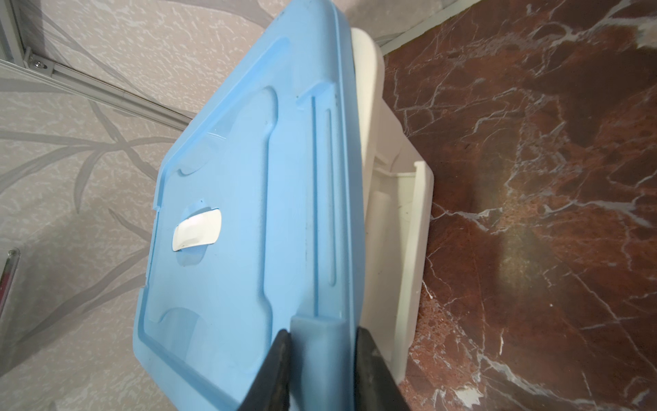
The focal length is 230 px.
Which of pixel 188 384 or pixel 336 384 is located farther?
pixel 188 384

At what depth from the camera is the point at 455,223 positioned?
231mm

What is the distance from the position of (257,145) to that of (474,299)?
0.739ft

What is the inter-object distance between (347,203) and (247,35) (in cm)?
38.6

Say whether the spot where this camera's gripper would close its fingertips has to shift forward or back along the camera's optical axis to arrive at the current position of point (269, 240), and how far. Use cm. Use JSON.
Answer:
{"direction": "forward", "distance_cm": 3.8}

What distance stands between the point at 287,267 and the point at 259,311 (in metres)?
0.030

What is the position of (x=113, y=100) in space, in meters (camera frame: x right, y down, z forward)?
(-0.447, -0.217, 0.500)

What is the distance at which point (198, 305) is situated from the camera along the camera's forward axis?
181 mm

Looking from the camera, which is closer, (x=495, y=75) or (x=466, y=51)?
(x=495, y=75)

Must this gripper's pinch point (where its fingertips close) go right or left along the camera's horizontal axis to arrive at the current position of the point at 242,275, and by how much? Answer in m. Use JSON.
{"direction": "left", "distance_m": 0.047}

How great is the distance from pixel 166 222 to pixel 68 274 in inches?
14.75

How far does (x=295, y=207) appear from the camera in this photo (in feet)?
0.394

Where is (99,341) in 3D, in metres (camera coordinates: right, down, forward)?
(-0.467, 0.266, 0.489)

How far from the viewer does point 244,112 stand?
17.8cm

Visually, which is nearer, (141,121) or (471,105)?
(471,105)

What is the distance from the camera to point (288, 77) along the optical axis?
14.4 centimetres

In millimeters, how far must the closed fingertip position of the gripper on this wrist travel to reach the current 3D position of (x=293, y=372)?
26

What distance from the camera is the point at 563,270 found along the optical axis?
6.92 inches

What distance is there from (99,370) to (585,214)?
2.621 ft

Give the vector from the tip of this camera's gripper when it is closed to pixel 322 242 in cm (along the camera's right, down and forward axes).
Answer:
(0.2, -3.7, 0.3)

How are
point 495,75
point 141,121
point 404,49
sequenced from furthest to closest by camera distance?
point 141,121 > point 404,49 > point 495,75

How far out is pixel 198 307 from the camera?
18.0cm

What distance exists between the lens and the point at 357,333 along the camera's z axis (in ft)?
0.280

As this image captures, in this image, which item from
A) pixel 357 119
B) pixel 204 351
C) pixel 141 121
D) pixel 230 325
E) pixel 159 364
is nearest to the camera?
pixel 357 119

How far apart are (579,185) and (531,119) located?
6.4 cm

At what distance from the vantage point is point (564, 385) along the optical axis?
0.548ft

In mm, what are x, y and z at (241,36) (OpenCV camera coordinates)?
(-124, -252, 366)
